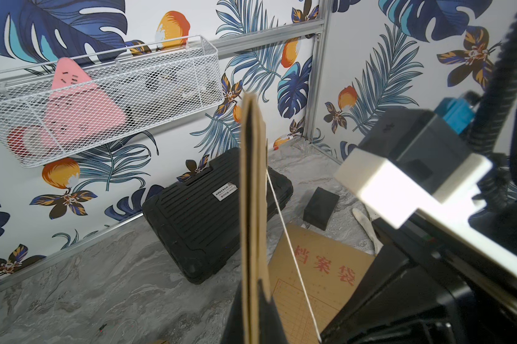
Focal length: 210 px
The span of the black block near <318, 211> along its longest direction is 11 cm.
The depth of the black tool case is 53 cm.
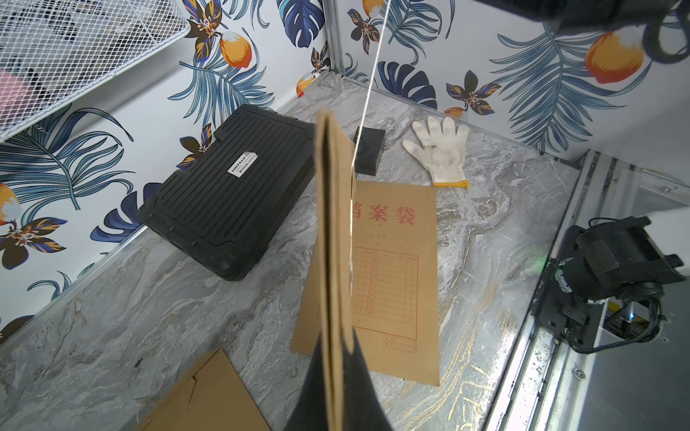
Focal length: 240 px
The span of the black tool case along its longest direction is 35 cm.
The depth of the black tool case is 47 cm.
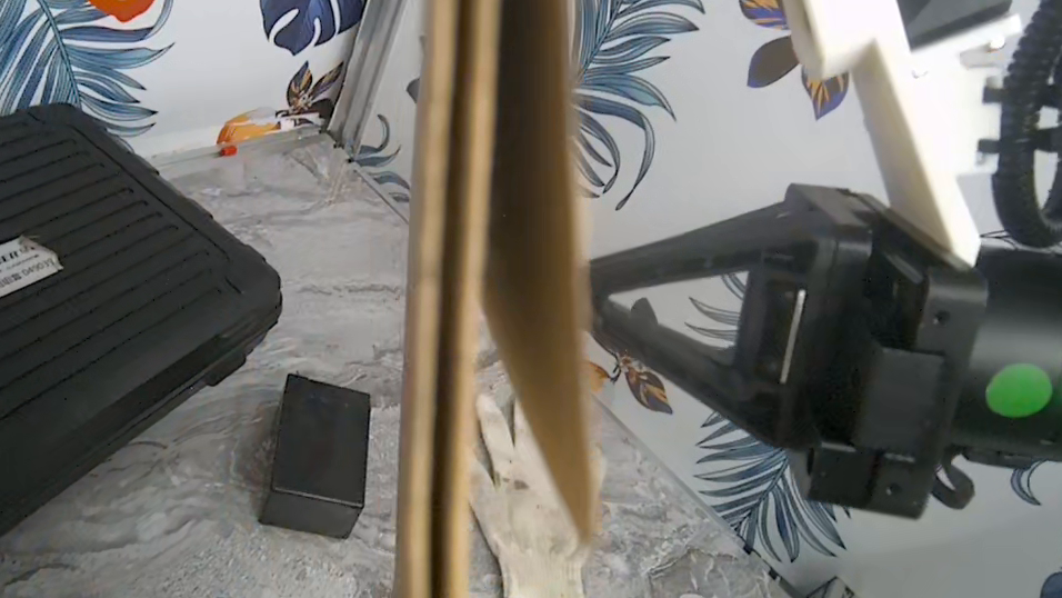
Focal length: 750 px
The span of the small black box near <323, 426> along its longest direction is 11 cm.
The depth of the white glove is 63 cm.
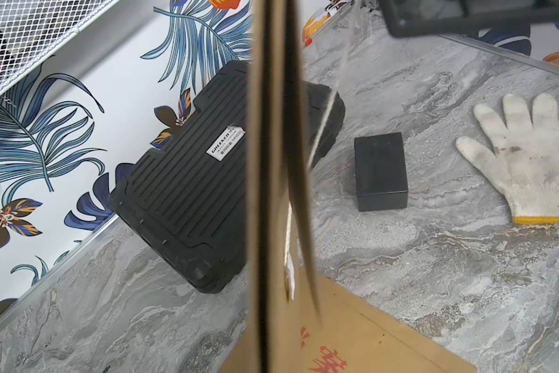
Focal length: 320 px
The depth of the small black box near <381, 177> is 45 cm.
